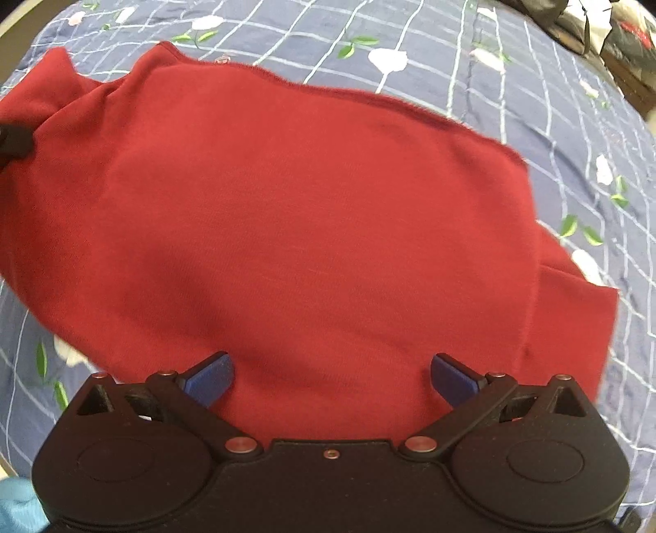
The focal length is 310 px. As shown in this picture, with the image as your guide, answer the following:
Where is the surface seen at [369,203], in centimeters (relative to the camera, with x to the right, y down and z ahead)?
(2.4, -5.2, 19.6)

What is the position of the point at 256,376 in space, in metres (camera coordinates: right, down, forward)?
(-0.041, 0.050, 0.157)

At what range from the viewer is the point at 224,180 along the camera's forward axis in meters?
0.194

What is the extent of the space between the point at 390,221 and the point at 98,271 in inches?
7.95

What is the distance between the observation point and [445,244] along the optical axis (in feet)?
0.621

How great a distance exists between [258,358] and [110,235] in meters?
0.140

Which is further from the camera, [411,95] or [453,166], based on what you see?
[411,95]

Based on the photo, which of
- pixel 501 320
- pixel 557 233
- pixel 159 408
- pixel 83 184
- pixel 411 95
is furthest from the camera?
pixel 411 95

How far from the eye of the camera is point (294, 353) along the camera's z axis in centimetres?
16.2

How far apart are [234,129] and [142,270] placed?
4.98 inches

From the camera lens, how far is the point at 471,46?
0.283 m

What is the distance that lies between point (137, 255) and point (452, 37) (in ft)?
1.430

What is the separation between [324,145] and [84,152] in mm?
216

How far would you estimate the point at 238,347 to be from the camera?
160 mm

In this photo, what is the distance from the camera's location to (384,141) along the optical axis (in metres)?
0.212

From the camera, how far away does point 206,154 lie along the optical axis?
0.655ft

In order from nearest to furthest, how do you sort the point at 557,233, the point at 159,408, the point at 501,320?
the point at 159,408
the point at 501,320
the point at 557,233

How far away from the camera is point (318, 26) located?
0.910 feet

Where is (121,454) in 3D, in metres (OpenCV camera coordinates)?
(-0.043, 0.035, 0.044)

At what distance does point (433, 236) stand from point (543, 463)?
6.45 inches

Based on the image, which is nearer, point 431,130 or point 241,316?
point 241,316

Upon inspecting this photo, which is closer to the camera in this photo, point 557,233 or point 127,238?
point 127,238

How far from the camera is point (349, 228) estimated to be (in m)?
0.189
